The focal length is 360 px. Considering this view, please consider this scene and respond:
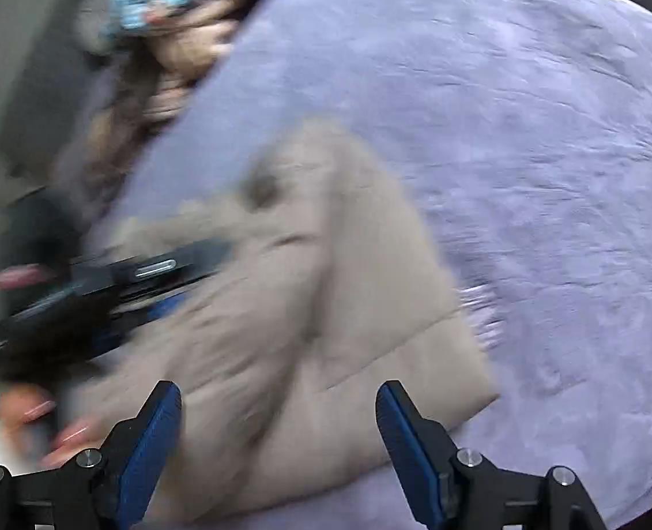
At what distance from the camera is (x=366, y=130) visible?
335mm

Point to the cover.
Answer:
[573,162]

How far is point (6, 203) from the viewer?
160.4cm

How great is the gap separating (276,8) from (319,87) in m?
0.274

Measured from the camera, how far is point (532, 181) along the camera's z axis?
0.219 metres

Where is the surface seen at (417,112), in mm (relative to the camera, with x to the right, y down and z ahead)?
(87, -140, 299)

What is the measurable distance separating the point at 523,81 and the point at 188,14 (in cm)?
62.0

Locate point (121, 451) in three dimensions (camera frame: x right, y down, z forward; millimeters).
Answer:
(-50, 46, 68)

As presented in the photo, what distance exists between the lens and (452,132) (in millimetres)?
271

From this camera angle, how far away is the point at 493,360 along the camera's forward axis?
211mm

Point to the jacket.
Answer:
(315, 278)

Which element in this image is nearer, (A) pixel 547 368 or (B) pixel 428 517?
(B) pixel 428 517

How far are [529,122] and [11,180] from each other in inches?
105.32

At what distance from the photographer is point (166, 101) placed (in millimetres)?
648

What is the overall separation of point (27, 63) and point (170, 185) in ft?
5.385

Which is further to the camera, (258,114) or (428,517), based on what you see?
(258,114)

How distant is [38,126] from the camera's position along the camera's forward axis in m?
1.345

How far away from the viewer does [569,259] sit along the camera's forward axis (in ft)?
0.628

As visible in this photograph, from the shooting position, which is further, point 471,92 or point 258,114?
point 258,114
